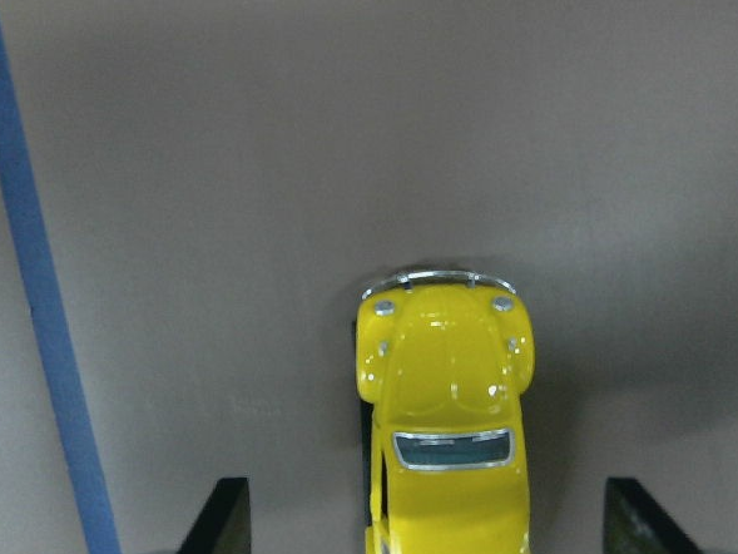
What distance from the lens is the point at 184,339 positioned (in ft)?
0.58

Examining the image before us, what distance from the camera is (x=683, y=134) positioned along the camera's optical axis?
0.17 meters

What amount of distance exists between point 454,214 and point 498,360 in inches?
1.87

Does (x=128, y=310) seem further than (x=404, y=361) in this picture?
Yes

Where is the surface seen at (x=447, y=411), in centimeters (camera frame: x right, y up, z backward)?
(2.0, -3.4, -14.6)

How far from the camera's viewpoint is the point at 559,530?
0.598ft

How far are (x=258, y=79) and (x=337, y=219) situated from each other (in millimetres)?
46

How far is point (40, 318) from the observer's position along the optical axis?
0.576ft

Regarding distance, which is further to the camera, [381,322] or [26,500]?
[26,500]

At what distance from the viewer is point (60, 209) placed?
172 mm

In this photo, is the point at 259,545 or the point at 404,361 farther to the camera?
the point at 259,545

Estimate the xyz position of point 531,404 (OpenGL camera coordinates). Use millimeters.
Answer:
(50, -39, -178)

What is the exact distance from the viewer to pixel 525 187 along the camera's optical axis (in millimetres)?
172

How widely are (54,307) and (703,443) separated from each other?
204mm

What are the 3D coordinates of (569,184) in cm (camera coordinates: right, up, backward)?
(6.0, 2.7, -17.2)

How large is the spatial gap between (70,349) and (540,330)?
0.14m

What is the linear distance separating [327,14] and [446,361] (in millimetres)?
104

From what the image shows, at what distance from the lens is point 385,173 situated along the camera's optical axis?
0.562 ft

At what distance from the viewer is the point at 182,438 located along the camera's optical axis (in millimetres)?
179

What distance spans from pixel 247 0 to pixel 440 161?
0.235 ft

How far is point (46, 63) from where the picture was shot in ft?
0.55
